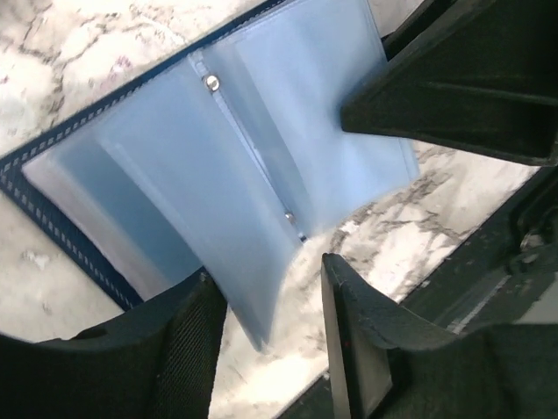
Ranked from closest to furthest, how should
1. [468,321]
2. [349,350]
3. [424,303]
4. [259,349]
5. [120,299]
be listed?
[349,350] < [120,299] < [259,349] < [424,303] < [468,321]

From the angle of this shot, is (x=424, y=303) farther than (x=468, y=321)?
No

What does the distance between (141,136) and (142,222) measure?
0.106 ft

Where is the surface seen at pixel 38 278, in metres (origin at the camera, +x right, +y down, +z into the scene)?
(-0.088, 0.025, 0.141)

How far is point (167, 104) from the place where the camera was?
0.472 ft

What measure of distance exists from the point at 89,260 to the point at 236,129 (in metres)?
0.077

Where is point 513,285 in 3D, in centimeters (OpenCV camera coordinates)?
(20.1, 6.5, 31.5)

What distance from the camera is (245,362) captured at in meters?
0.197

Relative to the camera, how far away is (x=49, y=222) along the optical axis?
0.136 m

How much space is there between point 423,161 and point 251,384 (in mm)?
162

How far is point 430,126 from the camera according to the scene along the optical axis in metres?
0.143

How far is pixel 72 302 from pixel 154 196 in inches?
2.10

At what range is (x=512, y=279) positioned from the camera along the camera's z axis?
0.312m

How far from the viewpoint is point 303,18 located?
157 millimetres

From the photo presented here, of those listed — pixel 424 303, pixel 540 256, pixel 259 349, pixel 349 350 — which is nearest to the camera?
pixel 349 350

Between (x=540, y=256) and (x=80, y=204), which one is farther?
(x=540, y=256)

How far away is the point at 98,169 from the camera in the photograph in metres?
0.137

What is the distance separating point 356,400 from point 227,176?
0.102 meters

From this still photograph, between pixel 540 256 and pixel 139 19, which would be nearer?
pixel 139 19

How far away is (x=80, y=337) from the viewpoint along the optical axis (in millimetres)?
74

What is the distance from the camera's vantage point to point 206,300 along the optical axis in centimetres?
11.6

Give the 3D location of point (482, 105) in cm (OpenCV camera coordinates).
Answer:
(7.0, -3.6, 12.8)

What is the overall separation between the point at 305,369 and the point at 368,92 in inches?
6.22
